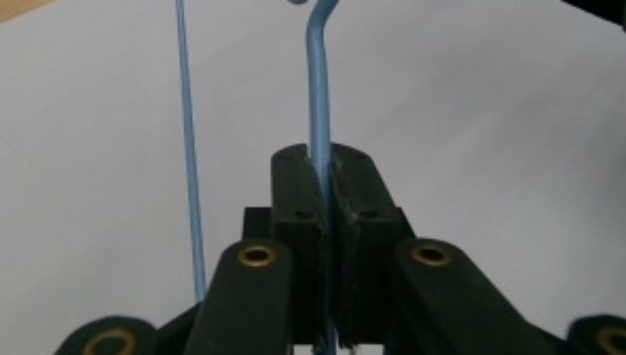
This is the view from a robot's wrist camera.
[request] How far into the scene is pixel (263,87), counting from the camera? Tell me briefly.
[reply] Roughly 328mm.
[request] From the camera's viewpoint, is pixel (330,341) closer in than pixel (265,47)?
[reply] Yep.
[request] Please report the distance between the lens and pixel (343,176). Tell me briefly.
[reply] About 95mm.
[request] Tell me which of pixel (591,17) and pixel (13,146) is more distant from the lens. Tell me briefly.
[reply] Pixel (591,17).
[request] Tell me the distance from the viewpoint to pixel (115,60). Answer in a sentence.
[reply] I'd say 333mm.
